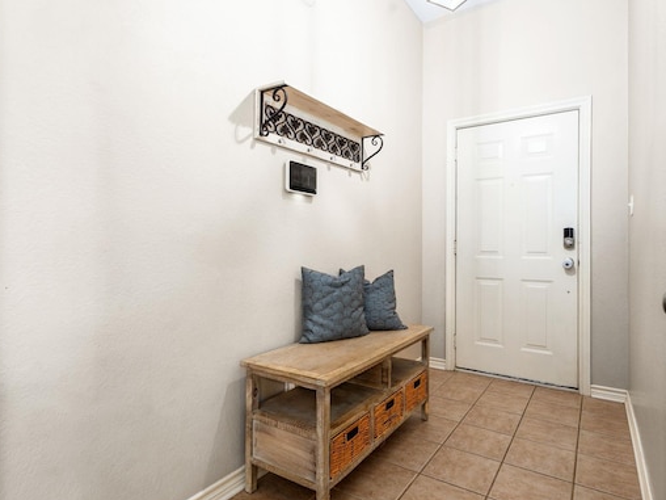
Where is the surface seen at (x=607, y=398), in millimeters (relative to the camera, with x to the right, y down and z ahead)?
(1964, 1060, 2443)

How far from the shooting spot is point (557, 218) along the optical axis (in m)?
2.66

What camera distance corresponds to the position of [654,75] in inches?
49.8

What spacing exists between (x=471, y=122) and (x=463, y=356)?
1993 mm

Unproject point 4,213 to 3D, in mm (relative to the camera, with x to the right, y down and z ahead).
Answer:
(-867, -96, 1051)

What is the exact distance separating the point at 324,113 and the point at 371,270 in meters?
1.11

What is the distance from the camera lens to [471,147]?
3.06 m

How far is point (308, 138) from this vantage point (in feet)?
6.68

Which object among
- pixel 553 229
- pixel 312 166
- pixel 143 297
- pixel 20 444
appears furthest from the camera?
pixel 553 229

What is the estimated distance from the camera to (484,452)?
184 centimetres

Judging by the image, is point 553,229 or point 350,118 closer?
point 350,118

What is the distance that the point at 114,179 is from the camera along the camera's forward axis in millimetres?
1272

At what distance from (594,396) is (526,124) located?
2112mm

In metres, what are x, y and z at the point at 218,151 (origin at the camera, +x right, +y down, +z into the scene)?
(-0.47, -0.41, 1.59)

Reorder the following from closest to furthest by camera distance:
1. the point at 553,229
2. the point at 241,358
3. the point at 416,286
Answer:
the point at 241,358
the point at 553,229
the point at 416,286

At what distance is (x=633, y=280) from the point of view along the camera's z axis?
2.07 m

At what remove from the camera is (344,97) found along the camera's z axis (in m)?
2.36

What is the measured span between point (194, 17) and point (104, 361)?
1.32 metres

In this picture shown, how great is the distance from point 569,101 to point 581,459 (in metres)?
2.38

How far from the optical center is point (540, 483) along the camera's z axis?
5.14 ft

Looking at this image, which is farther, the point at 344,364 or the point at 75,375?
the point at 344,364

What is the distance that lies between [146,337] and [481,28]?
3317mm

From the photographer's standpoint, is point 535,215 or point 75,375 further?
point 535,215
